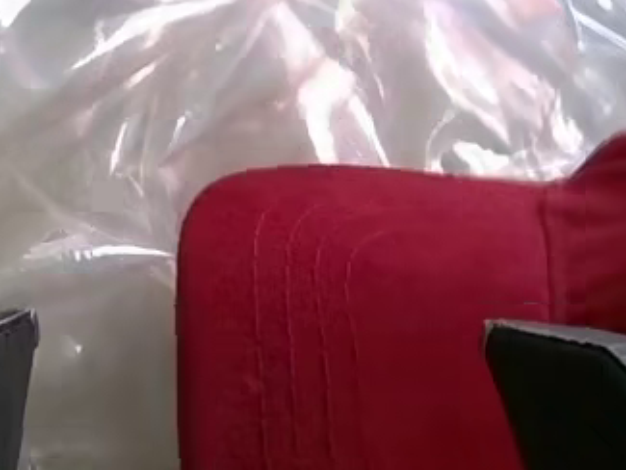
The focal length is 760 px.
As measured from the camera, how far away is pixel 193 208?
5.84 inches

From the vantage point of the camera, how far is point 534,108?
237 millimetres

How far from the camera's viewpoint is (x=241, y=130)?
6.77 inches

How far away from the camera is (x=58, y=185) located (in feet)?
0.466

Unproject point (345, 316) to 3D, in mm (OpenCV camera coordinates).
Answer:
(6, 15, 137)

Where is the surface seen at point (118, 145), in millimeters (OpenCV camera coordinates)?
(-40, -18, 153)

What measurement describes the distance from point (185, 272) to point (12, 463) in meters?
0.059

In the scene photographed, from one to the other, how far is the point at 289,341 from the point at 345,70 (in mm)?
98

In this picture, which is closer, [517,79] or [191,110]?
[191,110]

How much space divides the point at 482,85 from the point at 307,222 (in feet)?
0.338

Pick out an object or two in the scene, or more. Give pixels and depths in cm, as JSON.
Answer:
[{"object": "red brim", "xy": [361, 343], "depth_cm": 13.4}]

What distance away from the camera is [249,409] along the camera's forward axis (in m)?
0.120

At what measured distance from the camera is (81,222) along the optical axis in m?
0.140

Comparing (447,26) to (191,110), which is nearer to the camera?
(191,110)

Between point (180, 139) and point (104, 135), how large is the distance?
0.053 ft

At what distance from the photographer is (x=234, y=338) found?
12.7cm

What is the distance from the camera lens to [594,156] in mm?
188
